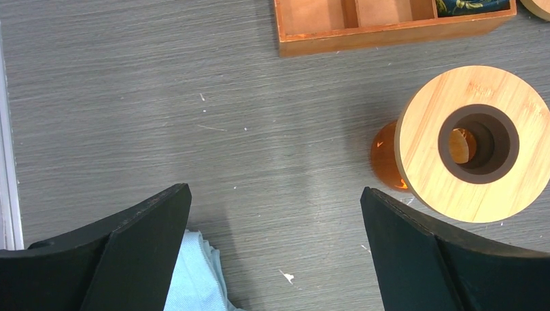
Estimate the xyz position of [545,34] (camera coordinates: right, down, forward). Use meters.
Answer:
(0.337, -0.150, 0.360)

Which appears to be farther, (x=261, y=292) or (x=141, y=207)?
(x=261, y=292)

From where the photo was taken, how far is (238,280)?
0.357 meters

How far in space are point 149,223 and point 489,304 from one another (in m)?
0.099

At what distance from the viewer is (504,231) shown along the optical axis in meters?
0.352

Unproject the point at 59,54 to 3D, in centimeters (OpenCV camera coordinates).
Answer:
(-27.2, -12.7, 37.2)

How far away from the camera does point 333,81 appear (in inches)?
14.31

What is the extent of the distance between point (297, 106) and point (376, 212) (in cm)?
25.3

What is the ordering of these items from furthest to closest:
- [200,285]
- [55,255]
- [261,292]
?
[261,292], [200,285], [55,255]

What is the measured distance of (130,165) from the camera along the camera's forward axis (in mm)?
365

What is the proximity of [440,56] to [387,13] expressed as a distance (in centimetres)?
8.4

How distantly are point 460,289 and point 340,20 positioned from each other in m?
0.358

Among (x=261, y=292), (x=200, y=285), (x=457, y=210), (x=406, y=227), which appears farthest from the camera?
(x=261, y=292)

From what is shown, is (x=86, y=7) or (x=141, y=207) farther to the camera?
(x=86, y=7)

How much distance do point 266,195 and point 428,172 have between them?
0.193 m

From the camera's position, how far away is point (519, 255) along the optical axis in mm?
60

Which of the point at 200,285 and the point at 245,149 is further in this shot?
the point at 245,149

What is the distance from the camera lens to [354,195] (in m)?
0.358

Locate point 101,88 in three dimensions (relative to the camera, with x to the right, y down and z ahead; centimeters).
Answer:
(-21.7, -8.4, 36.9)

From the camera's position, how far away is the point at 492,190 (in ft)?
0.708

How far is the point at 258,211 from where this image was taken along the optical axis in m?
0.359

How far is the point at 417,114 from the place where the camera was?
0.220m

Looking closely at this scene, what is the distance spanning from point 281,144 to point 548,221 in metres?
0.342
